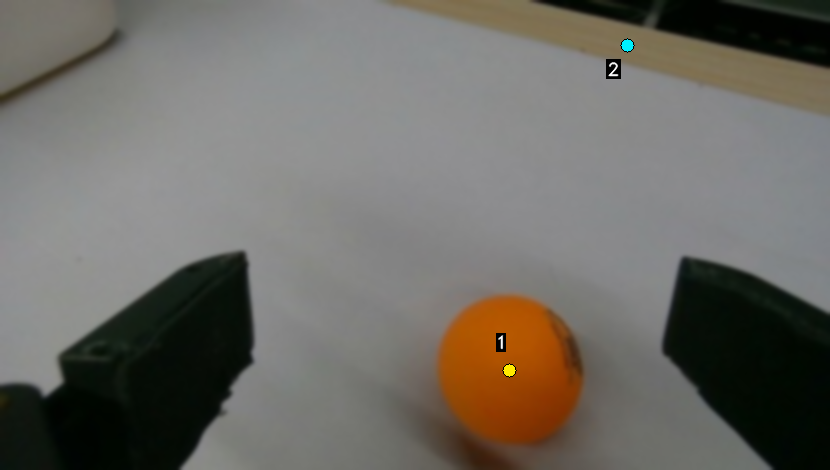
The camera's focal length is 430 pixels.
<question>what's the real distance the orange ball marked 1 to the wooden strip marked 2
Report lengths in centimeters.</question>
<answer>23.1</answer>
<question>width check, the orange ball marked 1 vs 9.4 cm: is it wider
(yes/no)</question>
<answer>no</answer>
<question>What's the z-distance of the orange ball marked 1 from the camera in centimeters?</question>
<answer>10.9</answer>
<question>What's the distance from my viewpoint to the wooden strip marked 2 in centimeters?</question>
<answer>25.3</answer>
